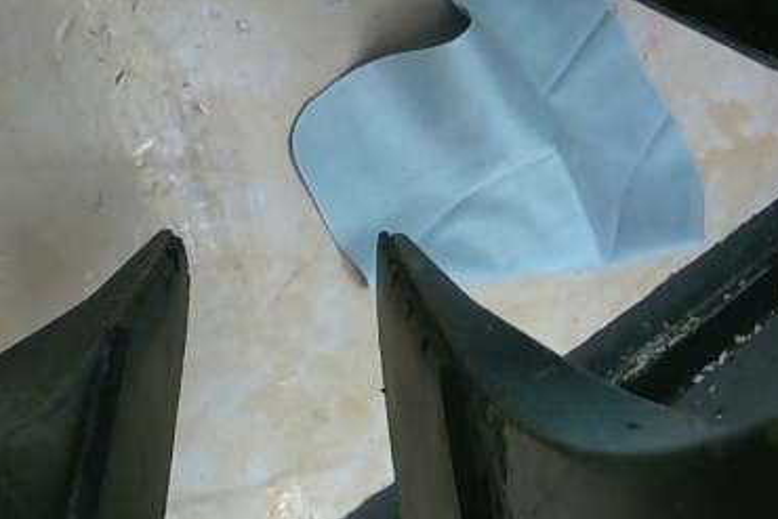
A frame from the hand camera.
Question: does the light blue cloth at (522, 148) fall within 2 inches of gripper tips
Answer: no

